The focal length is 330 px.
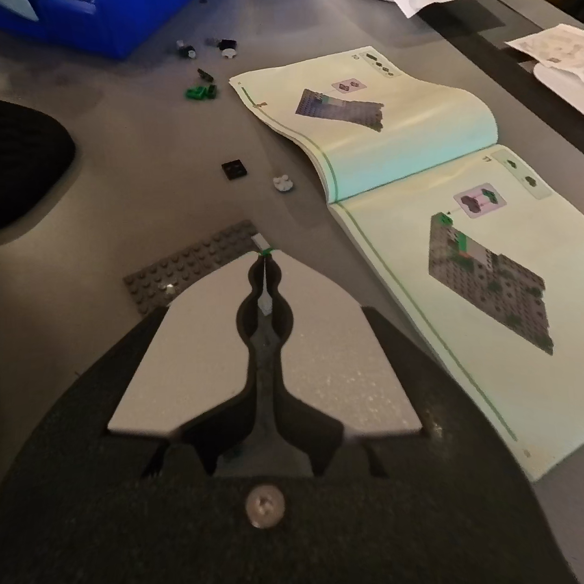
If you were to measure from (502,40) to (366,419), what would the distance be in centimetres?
52.3

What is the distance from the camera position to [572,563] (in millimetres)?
169

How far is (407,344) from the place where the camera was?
0.284 ft

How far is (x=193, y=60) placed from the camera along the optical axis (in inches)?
12.96

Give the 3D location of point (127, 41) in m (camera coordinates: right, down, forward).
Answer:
(-0.169, -0.256, 0.306)

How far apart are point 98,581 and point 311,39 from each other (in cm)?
46.7

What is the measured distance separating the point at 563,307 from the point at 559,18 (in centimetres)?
45.8

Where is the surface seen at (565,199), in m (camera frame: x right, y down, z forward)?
(0.216, -0.076, 0.278)

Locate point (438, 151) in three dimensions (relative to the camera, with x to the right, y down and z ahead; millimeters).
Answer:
(119, -118, 278)

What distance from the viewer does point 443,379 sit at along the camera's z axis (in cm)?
7.8

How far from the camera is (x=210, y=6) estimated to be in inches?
15.21

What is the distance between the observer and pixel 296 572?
0.148 feet

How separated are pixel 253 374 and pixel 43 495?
0.042 metres

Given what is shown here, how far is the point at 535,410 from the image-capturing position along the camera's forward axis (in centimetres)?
19.8

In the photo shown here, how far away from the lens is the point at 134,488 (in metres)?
0.051

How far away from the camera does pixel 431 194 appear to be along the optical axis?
0.266 metres
